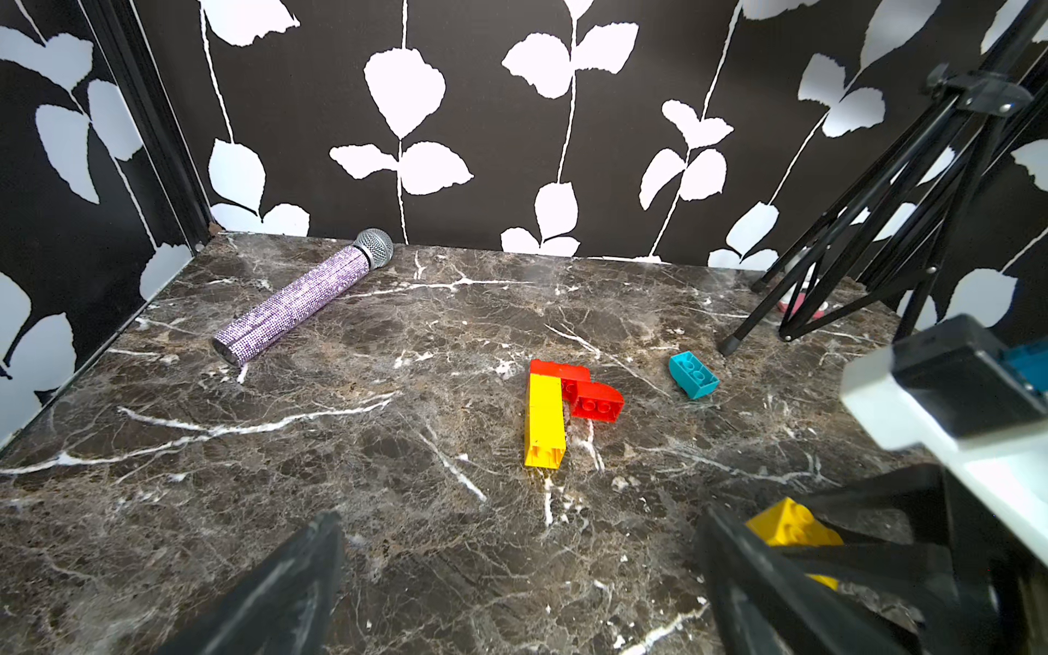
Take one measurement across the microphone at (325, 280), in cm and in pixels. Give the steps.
Physical size ~ 22.9 cm
Edges: (220, 355), (389, 236)
Size in the image = sqrt((389 - 220)**2 + (355 - 236)**2) = 207 px
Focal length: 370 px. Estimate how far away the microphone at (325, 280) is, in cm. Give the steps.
Distance from the camera = focal length * physical size / size in the image = 370 * 22.9 / 207 = 40.9 cm
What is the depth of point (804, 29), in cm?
48.3
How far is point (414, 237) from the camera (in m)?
0.603
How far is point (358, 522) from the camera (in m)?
0.279
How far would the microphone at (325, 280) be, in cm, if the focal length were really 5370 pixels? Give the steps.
Distance from the camera = focal length * physical size / size in the image = 5370 * 22.9 / 207 = 594.1 cm
